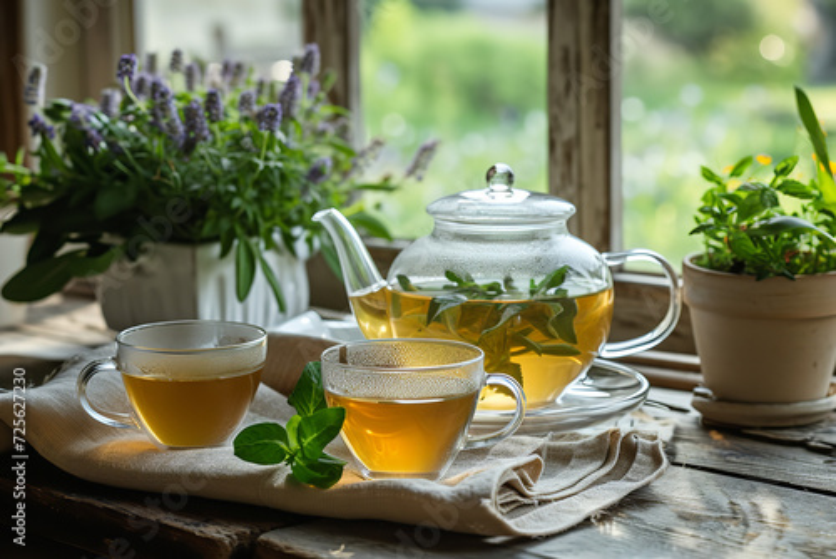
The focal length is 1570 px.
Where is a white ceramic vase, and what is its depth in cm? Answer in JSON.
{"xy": [198, 288], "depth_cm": 117.6}
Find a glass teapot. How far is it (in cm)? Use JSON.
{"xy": [500, 288], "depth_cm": 93.9}
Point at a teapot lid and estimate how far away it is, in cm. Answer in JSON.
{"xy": [500, 203], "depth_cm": 96.1}
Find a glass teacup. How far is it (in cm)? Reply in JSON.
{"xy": [412, 404], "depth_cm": 82.9}
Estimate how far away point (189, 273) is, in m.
1.175
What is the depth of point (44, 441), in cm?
90.6
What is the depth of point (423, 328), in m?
0.950
